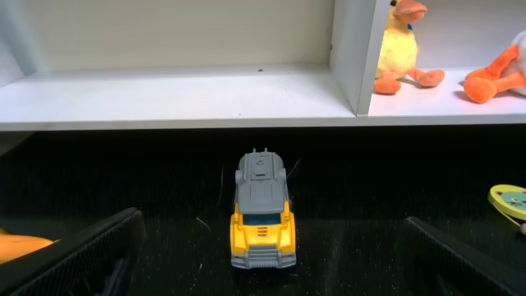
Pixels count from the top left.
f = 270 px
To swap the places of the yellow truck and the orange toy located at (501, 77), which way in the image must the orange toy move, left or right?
left
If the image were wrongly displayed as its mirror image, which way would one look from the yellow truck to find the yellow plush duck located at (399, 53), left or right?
left
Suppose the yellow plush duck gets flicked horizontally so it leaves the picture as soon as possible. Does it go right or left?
right
